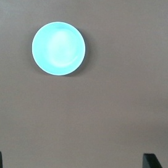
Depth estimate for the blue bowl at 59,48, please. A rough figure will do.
Looks like 23 inches.
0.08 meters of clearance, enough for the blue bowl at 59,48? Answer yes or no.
no
